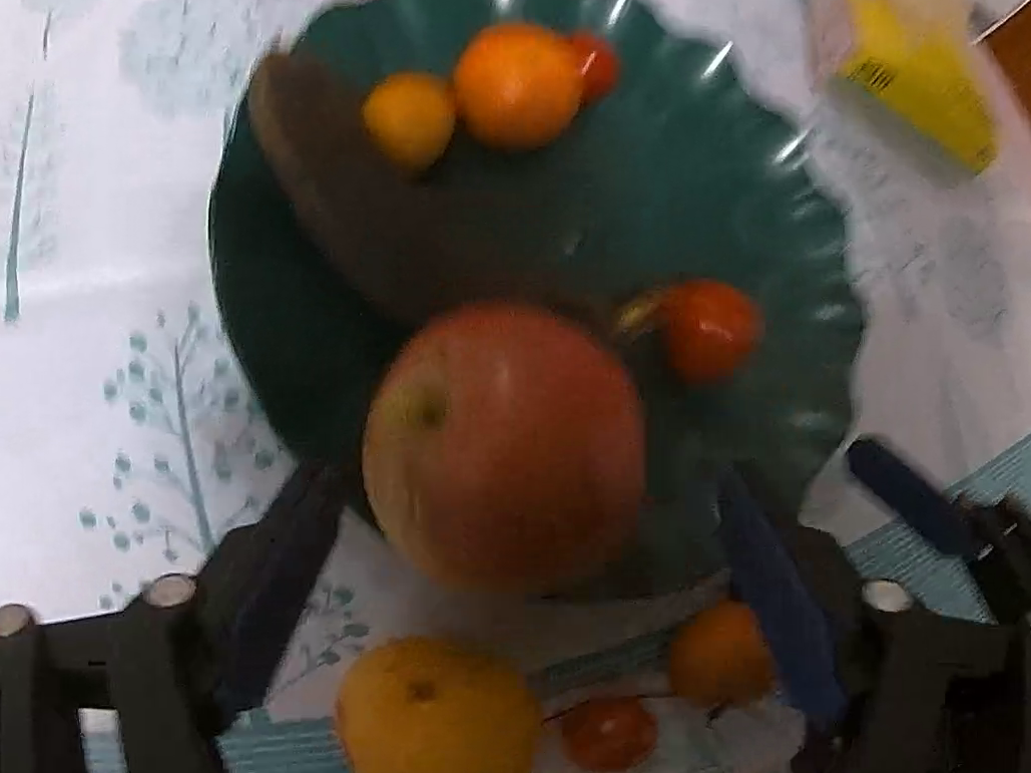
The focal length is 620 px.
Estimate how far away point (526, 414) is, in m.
0.118
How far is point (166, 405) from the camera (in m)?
0.162
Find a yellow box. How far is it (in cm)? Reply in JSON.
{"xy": [912, 71], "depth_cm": 27.8}
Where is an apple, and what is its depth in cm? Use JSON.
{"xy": [505, 460], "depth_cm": 11.5}
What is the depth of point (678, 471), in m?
0.197
